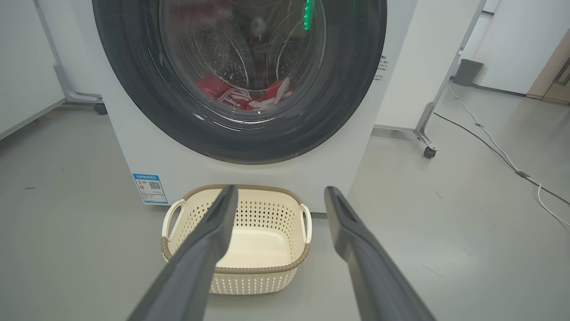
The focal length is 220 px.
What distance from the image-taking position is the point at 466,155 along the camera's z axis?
3.657 feet

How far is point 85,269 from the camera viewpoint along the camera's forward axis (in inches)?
18.60

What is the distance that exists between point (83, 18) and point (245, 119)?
32.0 centimetres

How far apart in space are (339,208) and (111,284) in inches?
22.96

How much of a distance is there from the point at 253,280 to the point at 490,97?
3108 mm

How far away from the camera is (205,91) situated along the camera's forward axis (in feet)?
1.492

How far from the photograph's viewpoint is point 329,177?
56.3cm

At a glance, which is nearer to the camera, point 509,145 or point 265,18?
point 265,18

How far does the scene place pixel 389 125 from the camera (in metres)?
1.163

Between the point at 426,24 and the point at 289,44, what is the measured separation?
2.501 feet

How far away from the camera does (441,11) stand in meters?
0.816

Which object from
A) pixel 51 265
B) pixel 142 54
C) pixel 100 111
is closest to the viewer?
pixel 142 54

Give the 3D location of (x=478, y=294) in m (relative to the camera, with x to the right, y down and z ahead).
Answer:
(0.480, 0.332, 0.518)

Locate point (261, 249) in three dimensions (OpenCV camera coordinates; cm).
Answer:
(-5.4, 22.6, 54.9)

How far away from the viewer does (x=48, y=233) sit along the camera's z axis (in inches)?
20.85

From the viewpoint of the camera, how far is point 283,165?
0.537m

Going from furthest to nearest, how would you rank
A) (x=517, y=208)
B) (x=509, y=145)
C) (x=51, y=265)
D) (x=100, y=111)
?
(x=509, y=145) → (x=100, y=111) → (x=517, y=208) → (x=51, y=265)

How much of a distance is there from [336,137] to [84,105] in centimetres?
123.7

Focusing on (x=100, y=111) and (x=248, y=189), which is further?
(x=100, y=111)

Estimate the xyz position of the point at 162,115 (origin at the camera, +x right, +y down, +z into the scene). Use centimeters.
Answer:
(-23.1, -8.3, 41.8)

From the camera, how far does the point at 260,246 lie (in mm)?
557

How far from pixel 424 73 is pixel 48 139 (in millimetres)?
1608

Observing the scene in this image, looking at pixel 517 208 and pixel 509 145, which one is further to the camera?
pixel 509 145
